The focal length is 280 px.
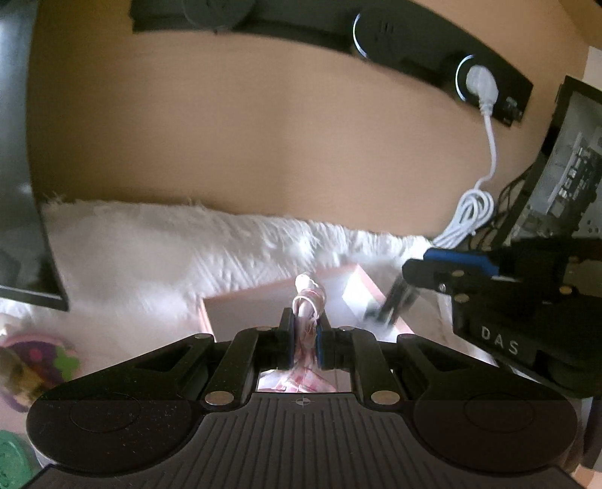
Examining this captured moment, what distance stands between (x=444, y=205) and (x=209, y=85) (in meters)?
0.38

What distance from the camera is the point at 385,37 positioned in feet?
0.71

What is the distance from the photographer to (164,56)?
21.4 centimetres

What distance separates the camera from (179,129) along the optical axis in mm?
275

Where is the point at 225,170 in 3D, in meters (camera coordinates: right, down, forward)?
(-0.091, -0.099, 0.322)

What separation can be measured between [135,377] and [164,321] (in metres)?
0.26

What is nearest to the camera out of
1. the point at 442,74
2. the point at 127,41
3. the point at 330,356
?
the point at 330,356

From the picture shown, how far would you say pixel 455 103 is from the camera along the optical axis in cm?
28.7

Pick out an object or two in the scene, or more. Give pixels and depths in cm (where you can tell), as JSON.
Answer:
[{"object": "cable", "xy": [305, 308]}, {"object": "dark TV screen", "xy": [19, 151]}, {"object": "black socket strip", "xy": [414, 49], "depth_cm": 22.5}, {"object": "pink box", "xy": [263, 301], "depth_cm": 30.3}]

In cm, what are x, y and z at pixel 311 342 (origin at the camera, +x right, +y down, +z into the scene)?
(0.5, 4.0, 11.9)

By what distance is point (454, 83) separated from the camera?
0.821 ft

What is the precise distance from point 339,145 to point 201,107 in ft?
0.56

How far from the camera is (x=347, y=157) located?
332 millimetres

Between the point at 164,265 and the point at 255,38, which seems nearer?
the point at 255,38

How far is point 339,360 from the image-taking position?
100 mm

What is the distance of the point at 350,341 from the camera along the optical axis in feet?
0.32

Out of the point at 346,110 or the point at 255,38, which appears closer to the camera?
the point at 255,38

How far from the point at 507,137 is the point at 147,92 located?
49.4 cm
